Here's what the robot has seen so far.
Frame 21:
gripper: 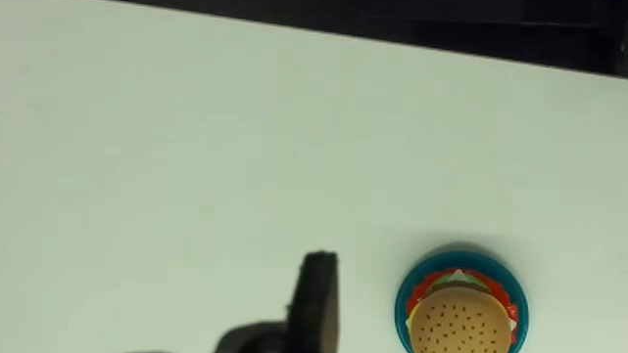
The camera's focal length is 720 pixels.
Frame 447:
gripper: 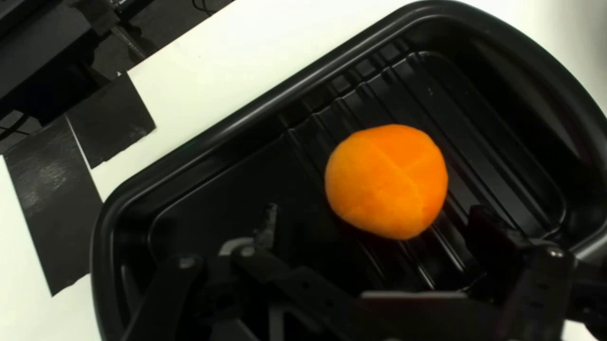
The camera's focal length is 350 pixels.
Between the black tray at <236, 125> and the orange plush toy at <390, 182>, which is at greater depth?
the black tray

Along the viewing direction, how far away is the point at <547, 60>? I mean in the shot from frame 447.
around 169 millimeters

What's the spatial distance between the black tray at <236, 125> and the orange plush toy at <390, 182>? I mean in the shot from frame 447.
around 85 millimeters

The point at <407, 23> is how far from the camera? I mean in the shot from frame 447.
around 179 millimeters

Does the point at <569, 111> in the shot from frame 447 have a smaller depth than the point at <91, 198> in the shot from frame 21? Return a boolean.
true

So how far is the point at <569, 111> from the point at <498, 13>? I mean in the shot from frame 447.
around 78 millimeters

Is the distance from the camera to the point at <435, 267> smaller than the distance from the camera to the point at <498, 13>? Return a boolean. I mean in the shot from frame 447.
true

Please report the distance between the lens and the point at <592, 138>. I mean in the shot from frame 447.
around 162 millimeters

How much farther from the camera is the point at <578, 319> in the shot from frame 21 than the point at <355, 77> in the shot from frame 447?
324 millimeters

